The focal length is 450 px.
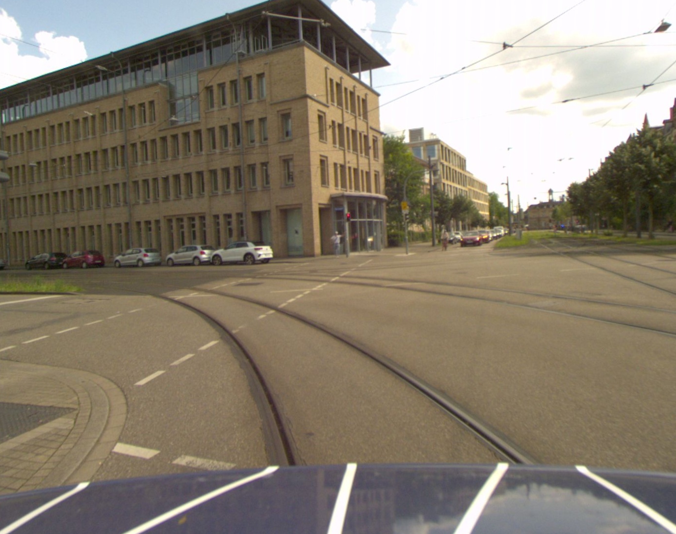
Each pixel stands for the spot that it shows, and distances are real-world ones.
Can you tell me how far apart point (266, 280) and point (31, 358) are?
10914 millimetres

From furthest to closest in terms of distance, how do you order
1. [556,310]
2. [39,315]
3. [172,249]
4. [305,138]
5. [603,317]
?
[172,249] > [305,138] > [39,315] > [556,310] > [603,317]

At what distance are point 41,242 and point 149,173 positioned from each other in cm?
1669

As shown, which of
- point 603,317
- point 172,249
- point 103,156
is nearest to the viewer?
point 603,317

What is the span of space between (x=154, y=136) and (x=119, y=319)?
31332 mm

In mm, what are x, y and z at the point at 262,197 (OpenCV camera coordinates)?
(-5584, -5185, 32877)

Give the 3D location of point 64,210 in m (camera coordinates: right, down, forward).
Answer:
(-26.51, -5.55, 43.87)

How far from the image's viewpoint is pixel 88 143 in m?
41.4

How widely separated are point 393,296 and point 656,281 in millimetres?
7159

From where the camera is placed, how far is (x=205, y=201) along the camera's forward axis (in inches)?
1387

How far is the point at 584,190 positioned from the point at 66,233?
188ft

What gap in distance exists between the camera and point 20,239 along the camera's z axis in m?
47.5

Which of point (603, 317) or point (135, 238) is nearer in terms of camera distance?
point (603, 317)

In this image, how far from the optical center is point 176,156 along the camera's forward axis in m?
36.9

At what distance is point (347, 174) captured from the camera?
35.6 meters

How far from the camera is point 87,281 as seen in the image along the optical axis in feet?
74.1

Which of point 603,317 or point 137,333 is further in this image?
point 137,333

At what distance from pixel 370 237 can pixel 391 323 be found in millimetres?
27731

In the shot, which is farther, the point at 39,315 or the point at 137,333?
the point at 39,315

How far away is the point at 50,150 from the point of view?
1726 inches

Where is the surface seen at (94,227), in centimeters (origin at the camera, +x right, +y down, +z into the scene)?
(-2288, -373, 4259)

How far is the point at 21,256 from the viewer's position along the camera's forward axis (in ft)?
156

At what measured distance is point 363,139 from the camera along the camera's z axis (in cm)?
3863
